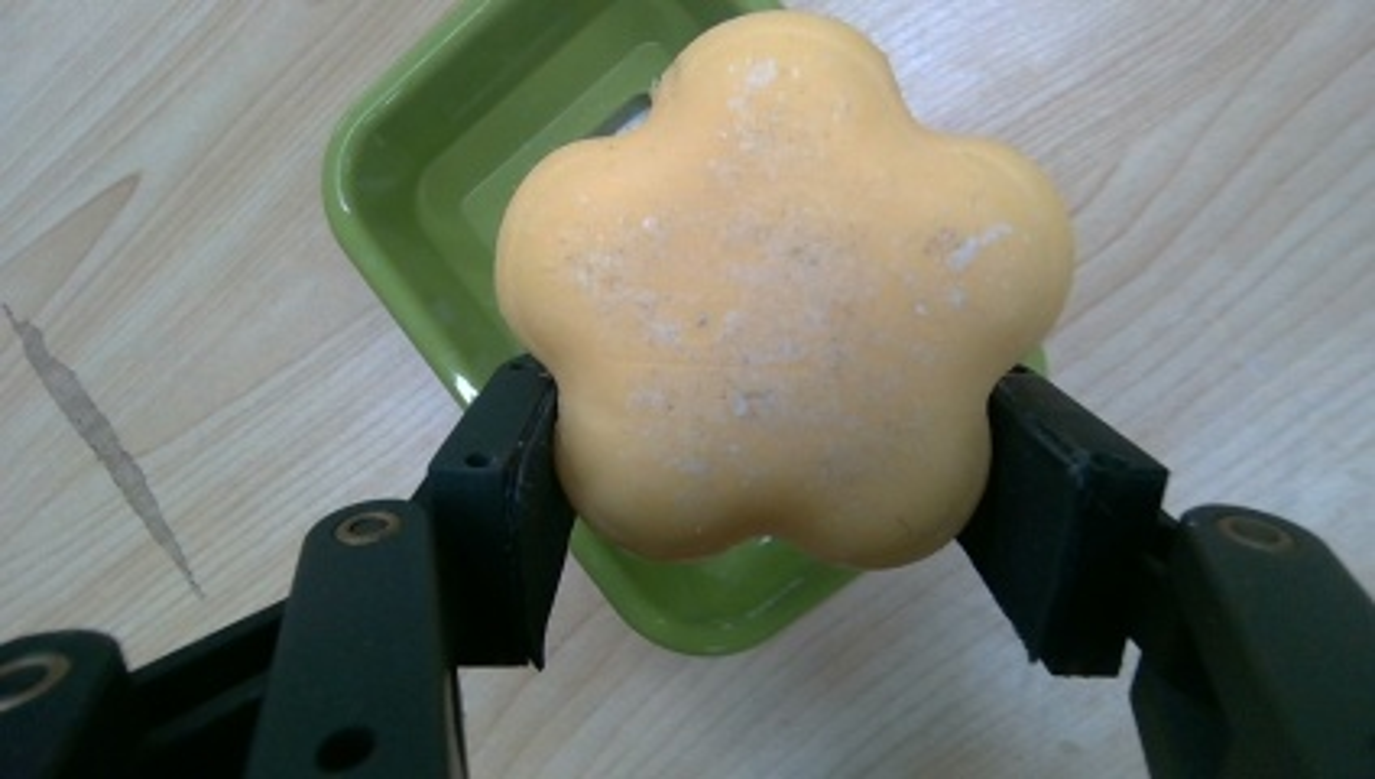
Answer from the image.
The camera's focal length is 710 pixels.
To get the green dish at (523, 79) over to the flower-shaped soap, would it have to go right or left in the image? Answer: Right.
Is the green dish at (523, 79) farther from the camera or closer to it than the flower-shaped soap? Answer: Farther.
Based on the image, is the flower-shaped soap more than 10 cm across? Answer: No.
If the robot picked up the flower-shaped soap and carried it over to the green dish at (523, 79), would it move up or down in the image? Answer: Up.
